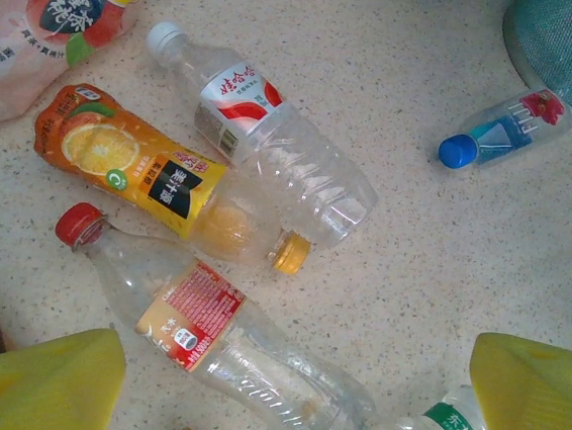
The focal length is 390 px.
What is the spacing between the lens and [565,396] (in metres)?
0.062

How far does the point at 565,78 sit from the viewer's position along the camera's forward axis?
17.49 inches

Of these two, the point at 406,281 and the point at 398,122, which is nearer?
the point at 406,281

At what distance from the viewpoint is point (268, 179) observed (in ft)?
0.983

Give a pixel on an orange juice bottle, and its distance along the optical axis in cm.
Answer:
(138, 168), 26.3 cm

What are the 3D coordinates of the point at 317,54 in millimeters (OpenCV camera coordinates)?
(33, -167, 405)

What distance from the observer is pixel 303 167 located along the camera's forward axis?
0.294 metres

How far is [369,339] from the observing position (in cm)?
32.8

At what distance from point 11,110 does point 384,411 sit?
0.367 metres

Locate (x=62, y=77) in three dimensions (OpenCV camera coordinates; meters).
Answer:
(-0.186, -0.114, 0.324)

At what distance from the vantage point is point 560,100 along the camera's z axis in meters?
0.409

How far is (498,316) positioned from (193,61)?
35.4 centimetres

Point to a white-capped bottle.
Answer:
(260, 127)

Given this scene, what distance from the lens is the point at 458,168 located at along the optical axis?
409 mm

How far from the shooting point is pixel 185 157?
27.3cm

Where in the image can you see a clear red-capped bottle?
(209, 340)

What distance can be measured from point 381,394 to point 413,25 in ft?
1.315

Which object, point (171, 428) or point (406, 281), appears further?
point (406, 281)

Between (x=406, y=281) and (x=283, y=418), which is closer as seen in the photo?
(x=283, y=418)

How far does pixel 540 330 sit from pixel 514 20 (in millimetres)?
372
